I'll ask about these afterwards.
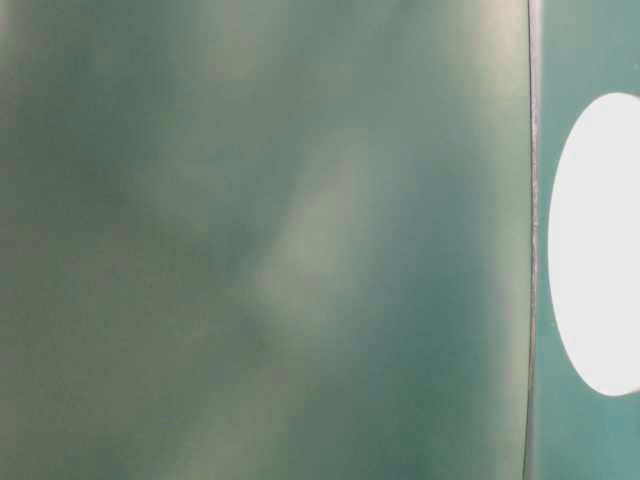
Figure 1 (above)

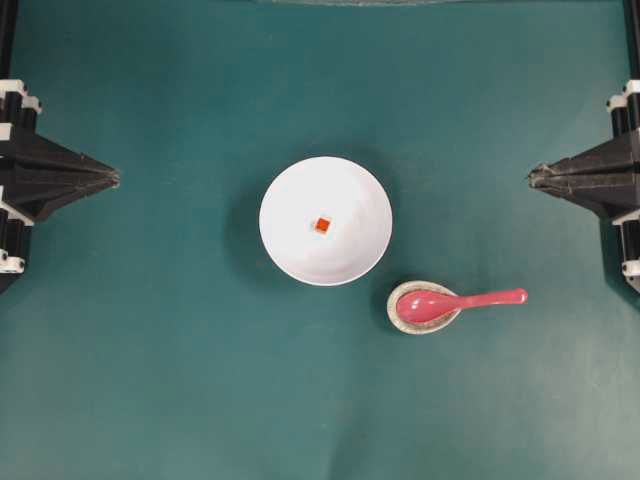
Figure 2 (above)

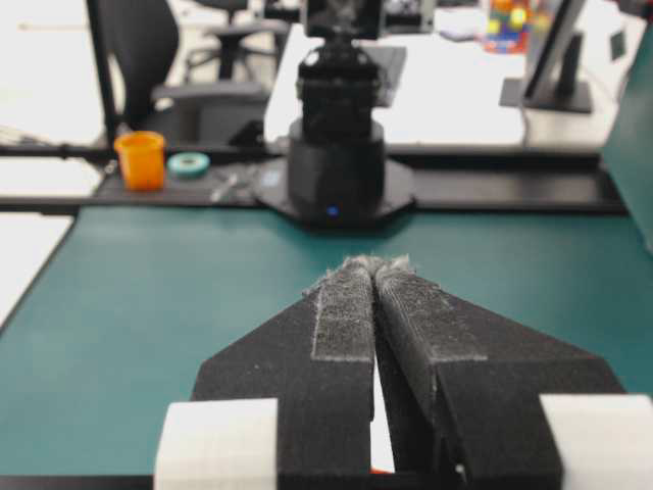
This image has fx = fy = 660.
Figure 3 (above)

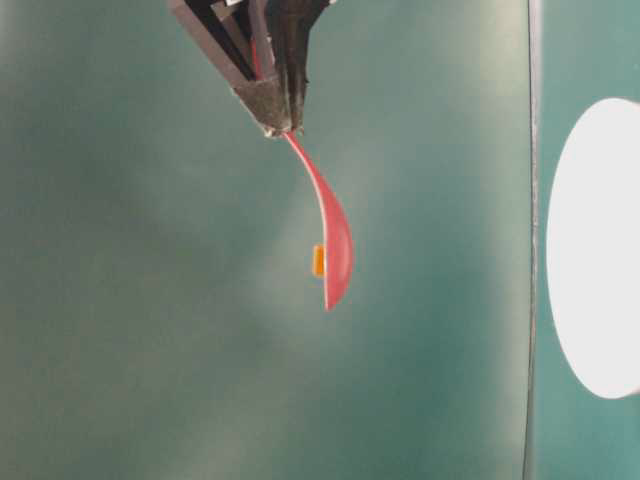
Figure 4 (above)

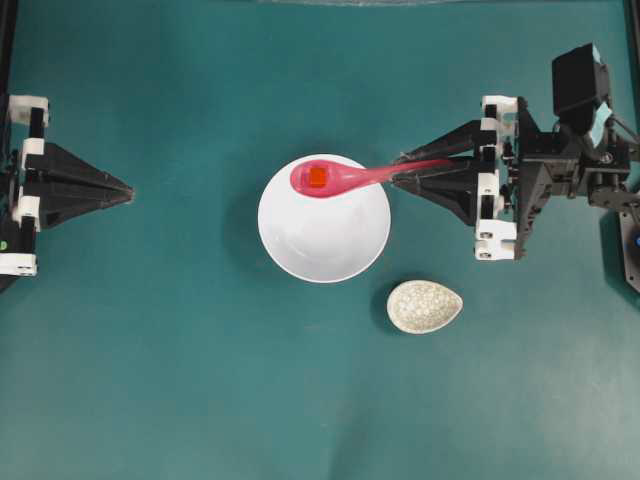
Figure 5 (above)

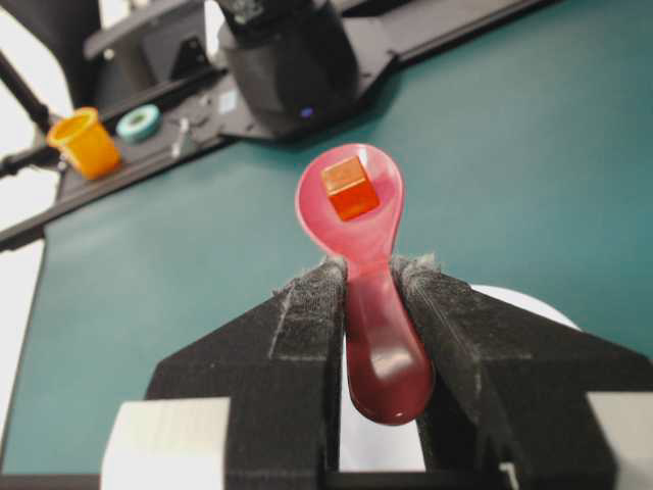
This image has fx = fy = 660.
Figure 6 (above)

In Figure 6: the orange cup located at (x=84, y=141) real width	0.054m
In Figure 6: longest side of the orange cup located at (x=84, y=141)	0.082m
